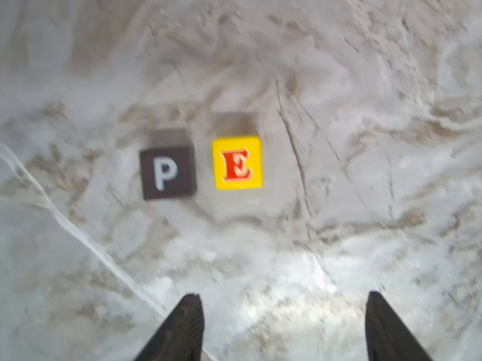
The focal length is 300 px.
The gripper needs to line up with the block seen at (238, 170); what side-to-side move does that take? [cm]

left by 2.9

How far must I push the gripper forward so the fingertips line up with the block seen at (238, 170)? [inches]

3.6

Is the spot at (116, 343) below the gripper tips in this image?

yes

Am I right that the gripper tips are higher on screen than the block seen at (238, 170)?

no

